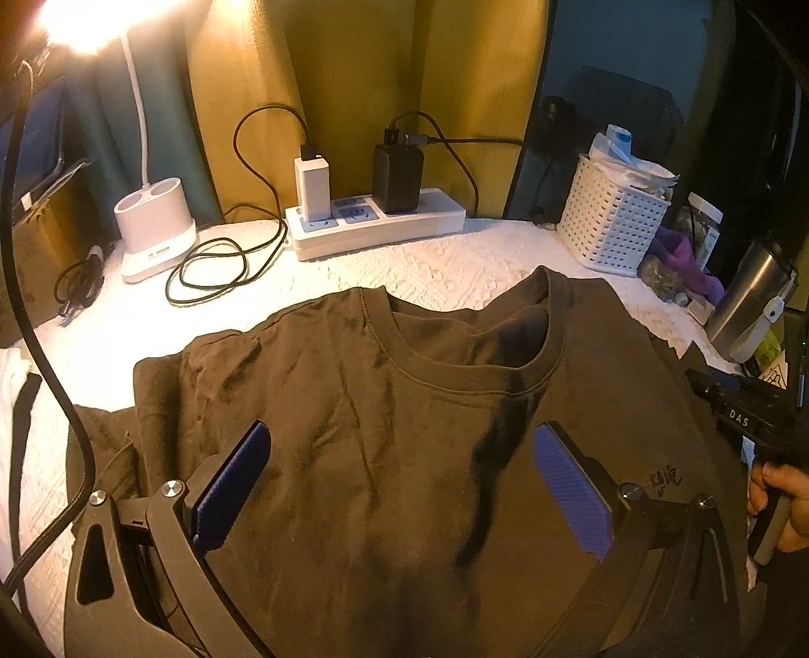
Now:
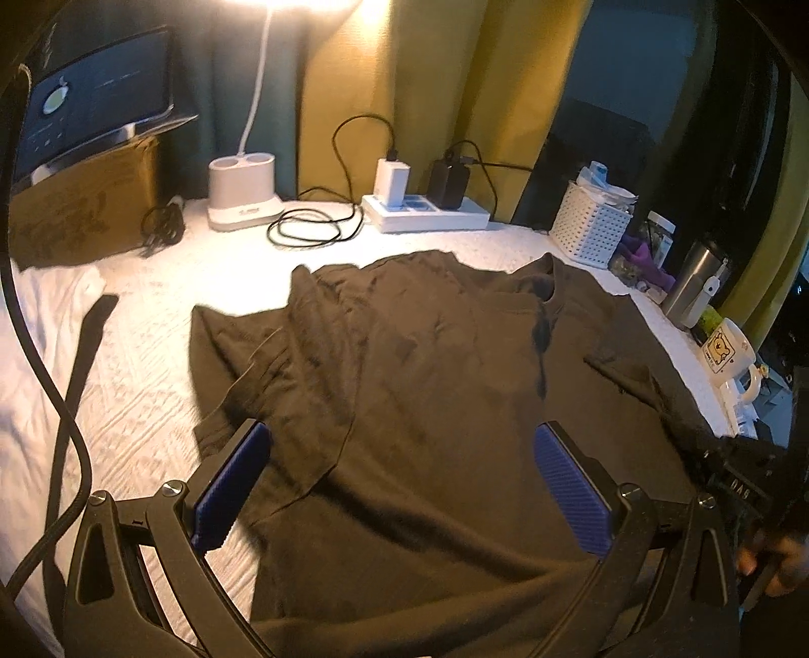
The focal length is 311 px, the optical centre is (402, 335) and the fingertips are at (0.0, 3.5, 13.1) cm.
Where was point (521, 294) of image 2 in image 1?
[475, 368]
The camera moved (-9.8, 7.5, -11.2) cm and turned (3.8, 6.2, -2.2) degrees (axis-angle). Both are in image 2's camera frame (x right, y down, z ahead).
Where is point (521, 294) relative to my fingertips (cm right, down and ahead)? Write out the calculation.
Same point in image 1: (475, 368)
Lens distortion: small
Without the rotation = (475, 368) rotated by (-3.8, -6.2, 2.2) degrees = (439, 390)
Shift in y = 390 - 294 = 96 px
Pixels from centre = 390 - 335 = 55 px
Depth = (focal length × move down - pixels from centre × move ahead) / shift = (311 × 7.5 - 55 × (-11.2)) / 96 = (2332.5 - (-616)) / 96 = 2948.5 / 96 = 30.7 cm
Right of the camera ≈ 12.4 cm
Down from the camera ≈ -4.2 cm
Offset = (right, down, depth) - fingertips = (12.4, -4.2, 30.7) - (0.0, 3.5, 13.1) = (12.4, -7.7, 17.6) cm
Would closing now pinch that exact spot? no
